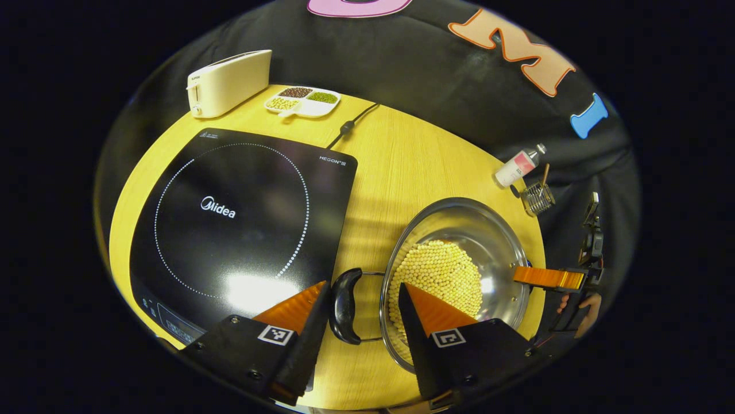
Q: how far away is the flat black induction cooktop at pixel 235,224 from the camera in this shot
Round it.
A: about 0.14 metres
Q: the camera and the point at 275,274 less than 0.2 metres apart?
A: yep
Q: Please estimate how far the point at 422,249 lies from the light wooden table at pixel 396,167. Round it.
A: about 0.16 metres
